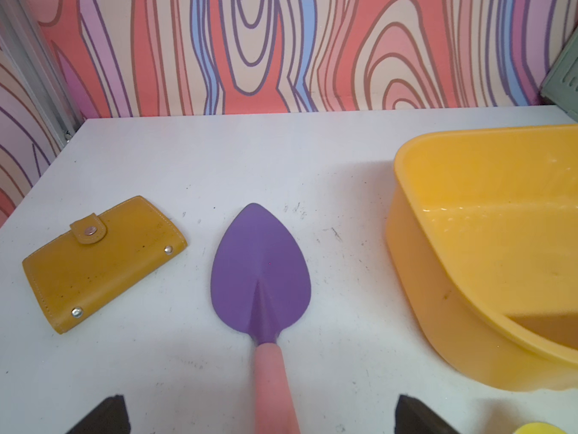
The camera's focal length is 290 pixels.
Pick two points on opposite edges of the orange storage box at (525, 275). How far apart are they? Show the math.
True span ~ 17.3 cm
Edges: (525, 127), (525, 390)
Span in the image = 390 - 127 = 263 px
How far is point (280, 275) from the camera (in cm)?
21.2
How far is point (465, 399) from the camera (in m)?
0.16
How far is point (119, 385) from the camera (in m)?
0.17
